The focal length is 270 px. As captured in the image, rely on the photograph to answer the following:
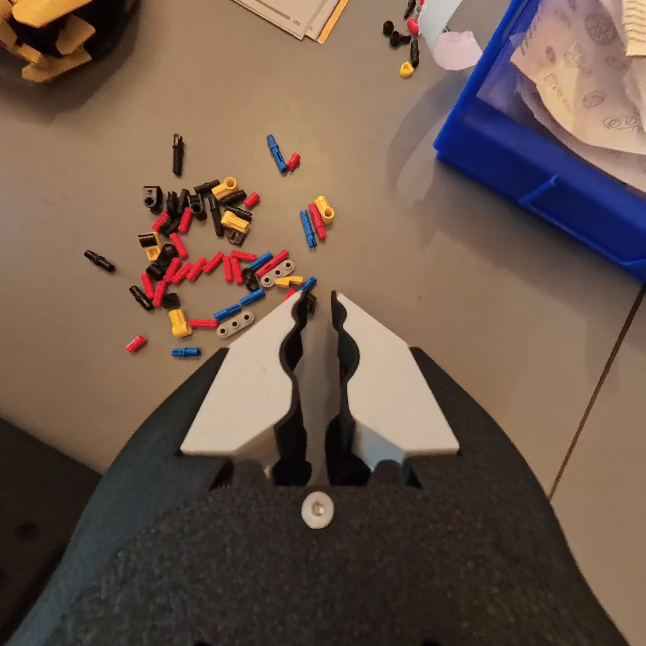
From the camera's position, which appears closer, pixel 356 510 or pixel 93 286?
pixel 356 510

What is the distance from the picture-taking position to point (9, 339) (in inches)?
6.07

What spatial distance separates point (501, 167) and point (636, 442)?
0.676ft

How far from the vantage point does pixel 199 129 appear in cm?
17.5

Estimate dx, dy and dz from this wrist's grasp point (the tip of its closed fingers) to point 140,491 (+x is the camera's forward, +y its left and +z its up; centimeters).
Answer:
(-9.6, 3.7, -5.0)

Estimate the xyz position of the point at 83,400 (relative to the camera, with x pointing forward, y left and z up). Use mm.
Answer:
(155, 137, -44)

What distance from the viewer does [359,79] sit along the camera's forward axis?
0.617 ft

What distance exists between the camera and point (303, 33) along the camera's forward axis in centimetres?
18.6

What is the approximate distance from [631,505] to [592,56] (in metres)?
0.27

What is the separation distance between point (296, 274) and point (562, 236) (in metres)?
0.19

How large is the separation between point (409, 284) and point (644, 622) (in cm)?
26.5

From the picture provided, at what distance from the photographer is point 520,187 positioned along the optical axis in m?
0.16

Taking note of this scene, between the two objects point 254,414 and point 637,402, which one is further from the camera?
point 637,402

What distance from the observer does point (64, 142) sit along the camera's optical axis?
0.17 metres

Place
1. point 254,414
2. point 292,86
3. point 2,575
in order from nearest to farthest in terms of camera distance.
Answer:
point 254,414
point 2,575
point 292,86

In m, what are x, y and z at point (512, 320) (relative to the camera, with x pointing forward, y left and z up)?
(0.184, -0.129, 0.002)

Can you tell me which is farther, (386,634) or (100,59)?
(100,59)

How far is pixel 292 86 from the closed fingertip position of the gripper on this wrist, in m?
0.15

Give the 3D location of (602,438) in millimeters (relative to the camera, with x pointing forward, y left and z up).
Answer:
(183, -189, -78)

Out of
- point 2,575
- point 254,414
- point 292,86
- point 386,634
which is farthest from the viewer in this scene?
point 292,86

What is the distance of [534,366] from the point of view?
0.18 m

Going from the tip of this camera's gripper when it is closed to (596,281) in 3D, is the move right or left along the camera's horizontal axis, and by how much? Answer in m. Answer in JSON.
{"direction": "right", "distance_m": 0.194}

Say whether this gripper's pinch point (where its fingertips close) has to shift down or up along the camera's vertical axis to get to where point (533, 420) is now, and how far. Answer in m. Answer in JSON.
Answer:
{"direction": "down", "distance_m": 0.080}

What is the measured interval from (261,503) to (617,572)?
0.27 meters

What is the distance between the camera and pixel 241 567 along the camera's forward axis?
0.04 meters

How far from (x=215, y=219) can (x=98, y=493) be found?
0.492ft

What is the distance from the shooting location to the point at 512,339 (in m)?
0.18
